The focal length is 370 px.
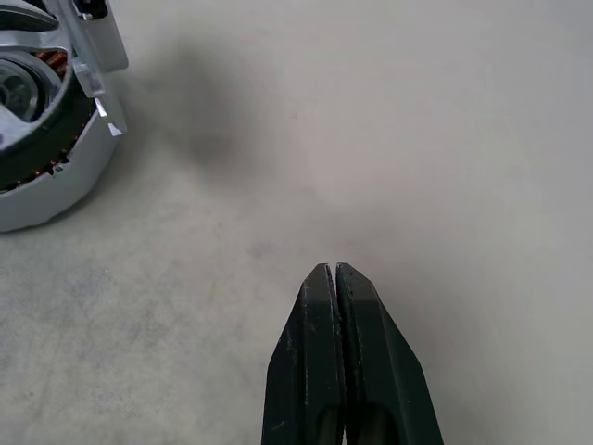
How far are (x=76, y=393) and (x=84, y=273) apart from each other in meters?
0.04

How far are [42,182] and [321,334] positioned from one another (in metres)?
0.09

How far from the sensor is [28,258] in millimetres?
115

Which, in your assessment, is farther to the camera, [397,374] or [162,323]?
[162,323]

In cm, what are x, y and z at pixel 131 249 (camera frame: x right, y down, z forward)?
(-5.4, 1.0, 12.1)

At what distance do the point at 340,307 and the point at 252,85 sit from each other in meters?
0.10

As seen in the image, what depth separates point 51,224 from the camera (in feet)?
0.39

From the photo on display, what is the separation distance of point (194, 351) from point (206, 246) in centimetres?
3.4

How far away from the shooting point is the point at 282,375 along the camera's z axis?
0.212 feet

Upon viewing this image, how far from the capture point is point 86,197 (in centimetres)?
12.3

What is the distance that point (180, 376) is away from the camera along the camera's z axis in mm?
110

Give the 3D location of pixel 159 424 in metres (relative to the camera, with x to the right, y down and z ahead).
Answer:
(-0.039, 0.059, 0.105)

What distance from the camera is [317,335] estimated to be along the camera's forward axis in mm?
69

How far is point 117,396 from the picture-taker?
0.11 meters

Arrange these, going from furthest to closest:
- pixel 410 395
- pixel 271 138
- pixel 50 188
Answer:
pixel 271 138 > pixel 50 188 > pixel 410 395

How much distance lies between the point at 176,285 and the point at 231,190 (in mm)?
38

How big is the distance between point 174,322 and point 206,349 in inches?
0.52

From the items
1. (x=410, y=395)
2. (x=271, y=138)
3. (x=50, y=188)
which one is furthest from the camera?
(x=271, y=138)

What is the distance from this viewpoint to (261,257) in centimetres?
12.5

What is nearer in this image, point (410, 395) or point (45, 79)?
point (410, 395)

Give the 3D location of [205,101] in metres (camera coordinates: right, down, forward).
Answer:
(-0.034, -0.046, 0.141)

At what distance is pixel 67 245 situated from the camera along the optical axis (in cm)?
11.8

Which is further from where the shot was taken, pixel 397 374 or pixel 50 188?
pixel 50 188
